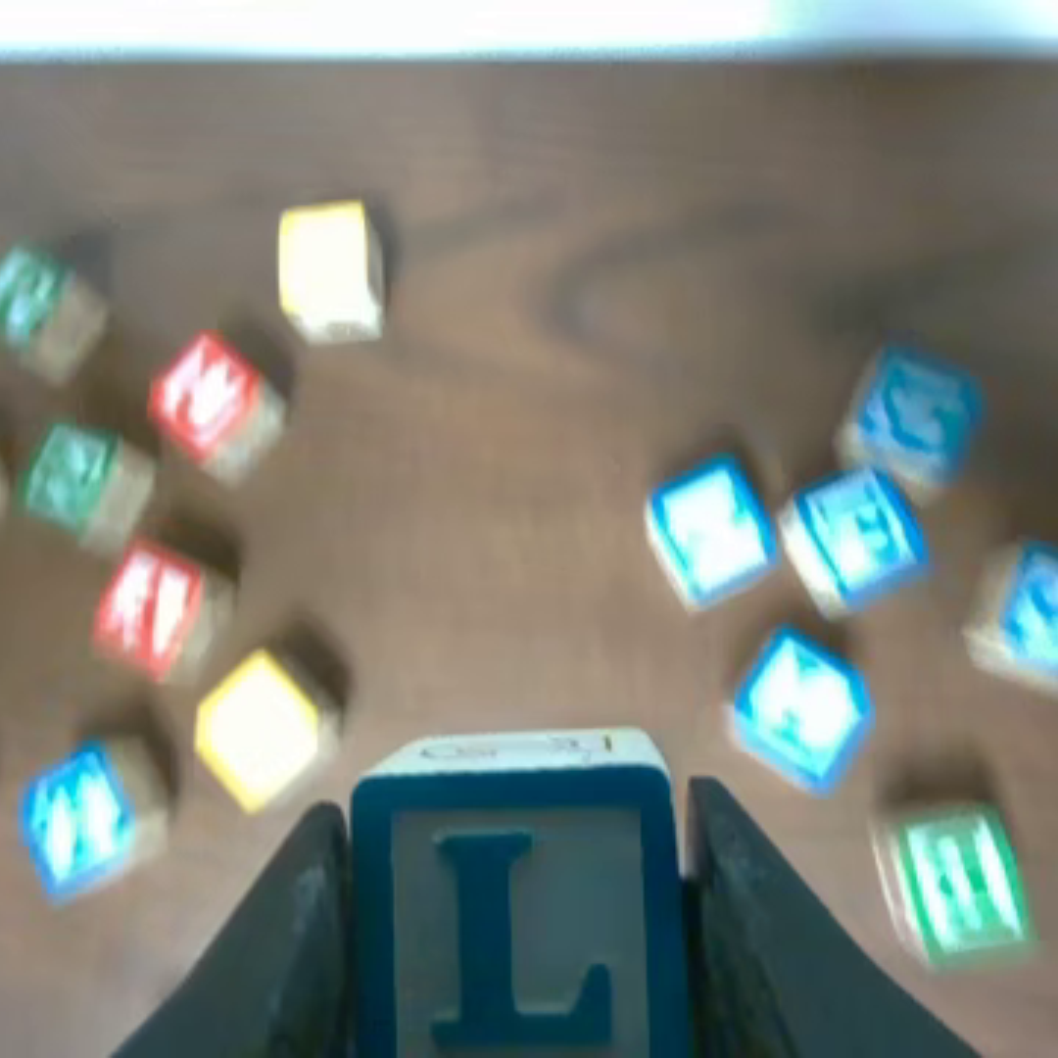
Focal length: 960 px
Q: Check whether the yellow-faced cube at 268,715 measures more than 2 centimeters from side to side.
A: yes
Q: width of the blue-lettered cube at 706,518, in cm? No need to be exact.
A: 4
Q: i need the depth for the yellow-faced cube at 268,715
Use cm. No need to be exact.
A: 30
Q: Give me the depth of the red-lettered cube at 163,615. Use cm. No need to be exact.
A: 31
